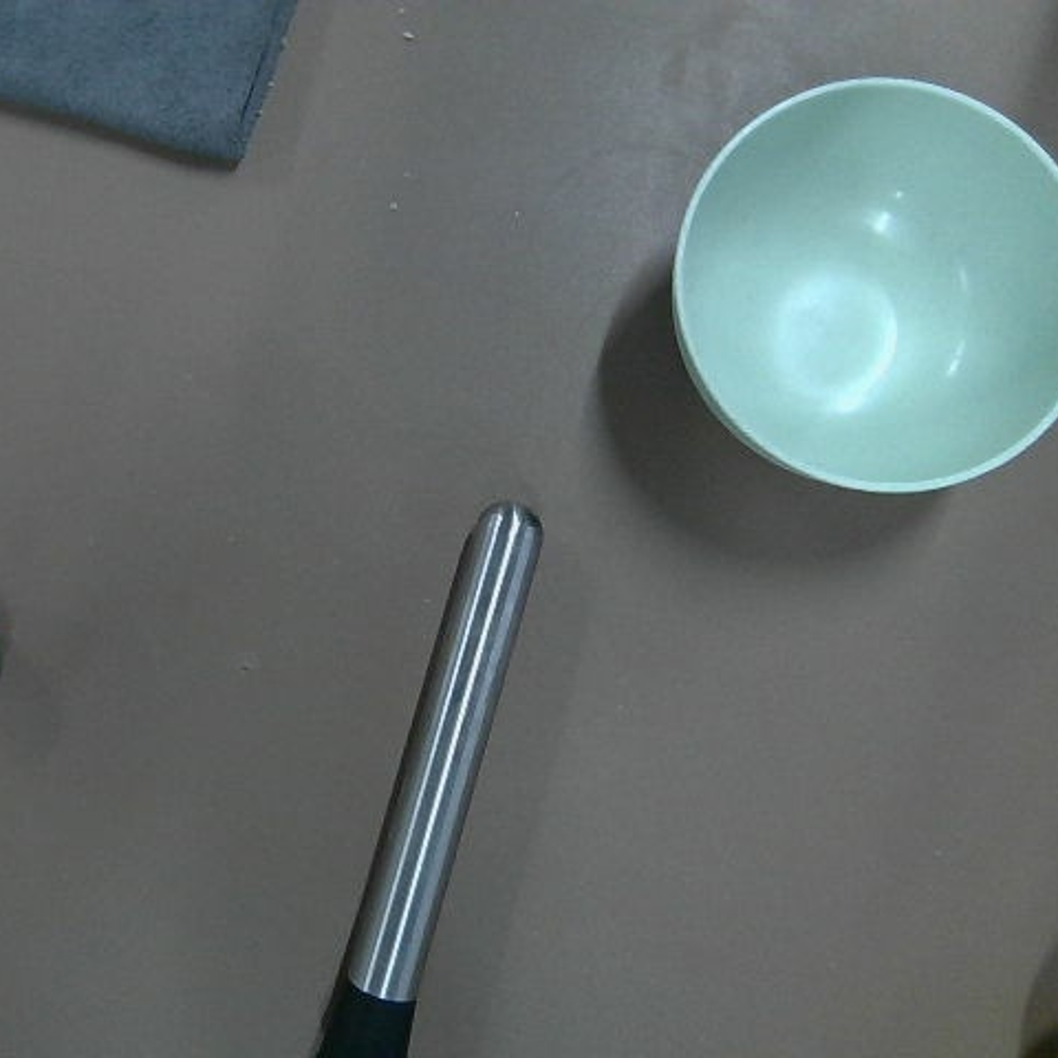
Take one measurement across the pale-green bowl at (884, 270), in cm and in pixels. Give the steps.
Actual size ≈ 13.3 cm
Opposite edges: (887, 80), (887, 490)
Size in pixels = 490 − 80 = 410 px
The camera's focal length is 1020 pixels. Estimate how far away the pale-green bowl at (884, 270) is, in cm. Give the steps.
Depth = focal length × actual size ÷ size in pixels = 1020 × 13.3 ÷ 410 = 33.1 cm
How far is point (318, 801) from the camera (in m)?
0.37
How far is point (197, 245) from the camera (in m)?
0.39
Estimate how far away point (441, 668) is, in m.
0.35
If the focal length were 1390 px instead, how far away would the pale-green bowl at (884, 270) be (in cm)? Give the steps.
Depth = focal length × actual size ÷ size in pixels = 1390 × 13.3 ÷ 410 = 45.1 cm
